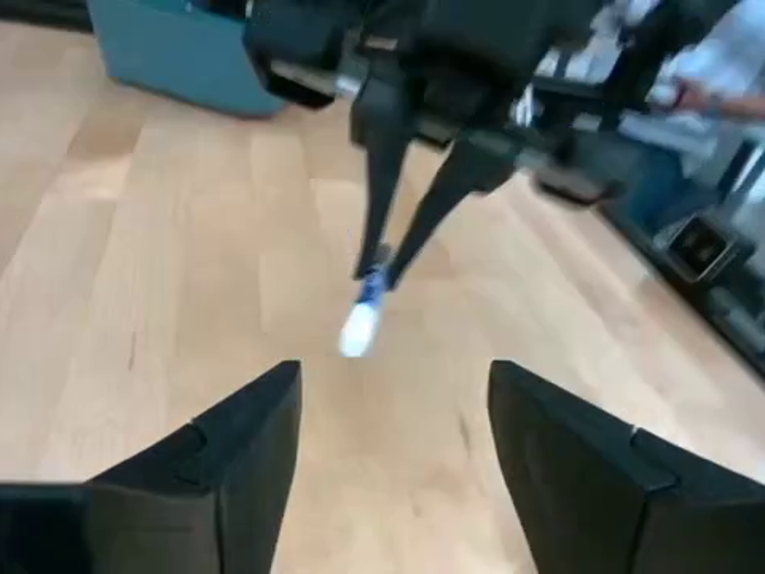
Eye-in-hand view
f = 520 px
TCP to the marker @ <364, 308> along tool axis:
10.8 cm
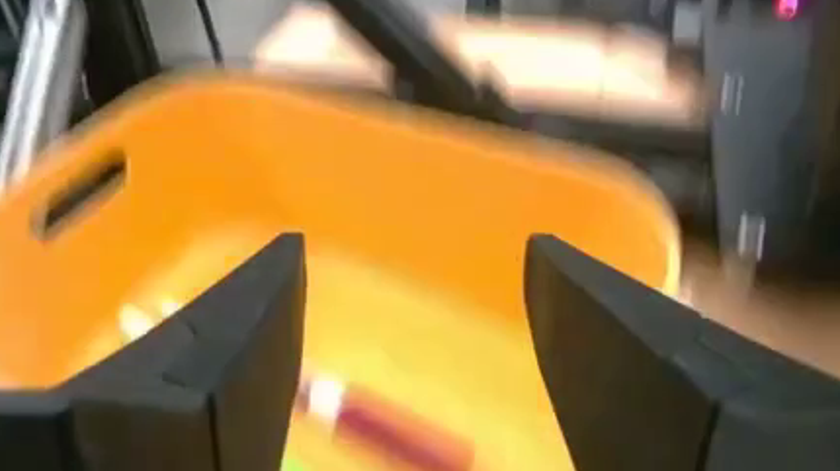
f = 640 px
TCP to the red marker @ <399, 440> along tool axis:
7.0 cm
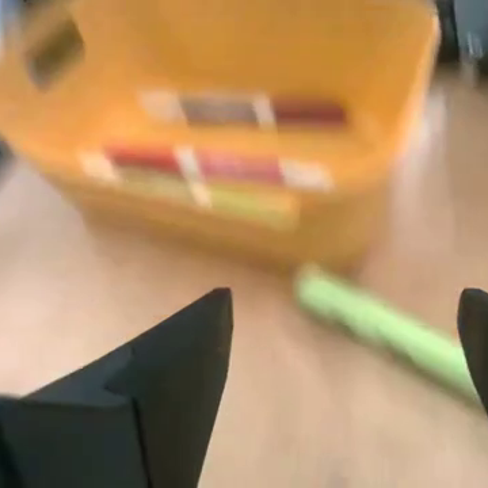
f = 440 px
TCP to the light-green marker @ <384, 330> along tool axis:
7.0 cm
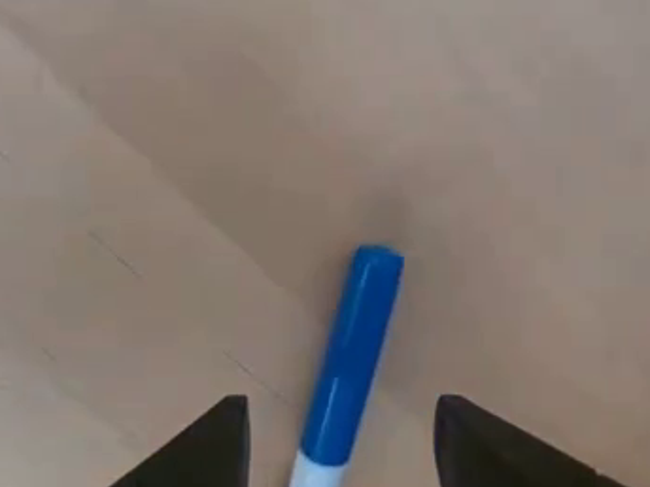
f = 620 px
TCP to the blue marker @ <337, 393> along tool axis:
1.3 cm
